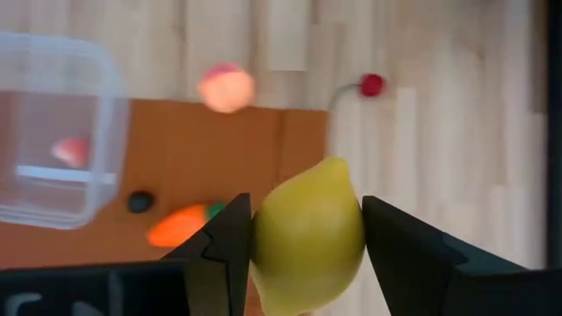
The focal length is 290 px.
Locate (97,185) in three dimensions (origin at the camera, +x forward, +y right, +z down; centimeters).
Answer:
(31.8, -20.4, 2.9)

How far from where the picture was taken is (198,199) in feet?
1.023

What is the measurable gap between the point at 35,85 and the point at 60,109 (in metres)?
0.041

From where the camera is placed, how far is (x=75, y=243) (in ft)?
1.049

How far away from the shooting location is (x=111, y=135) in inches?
12.48

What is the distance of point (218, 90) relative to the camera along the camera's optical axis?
0.272 metres

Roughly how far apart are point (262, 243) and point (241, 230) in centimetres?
2.0

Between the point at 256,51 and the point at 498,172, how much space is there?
293mm

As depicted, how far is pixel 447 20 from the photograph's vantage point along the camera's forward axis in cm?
30.8

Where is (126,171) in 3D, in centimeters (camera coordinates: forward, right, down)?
(31.7, -17.0, 1.3)

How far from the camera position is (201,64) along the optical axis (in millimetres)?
319

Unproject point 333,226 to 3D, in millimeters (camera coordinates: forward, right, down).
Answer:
(91, 17, 21)

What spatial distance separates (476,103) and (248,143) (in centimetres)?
25.0

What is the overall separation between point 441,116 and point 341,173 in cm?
26.0

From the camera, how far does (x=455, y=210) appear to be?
0.305 meters

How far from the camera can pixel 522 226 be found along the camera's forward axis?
30.1 cm

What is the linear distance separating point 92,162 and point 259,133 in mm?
188

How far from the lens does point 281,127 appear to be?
0.308 m
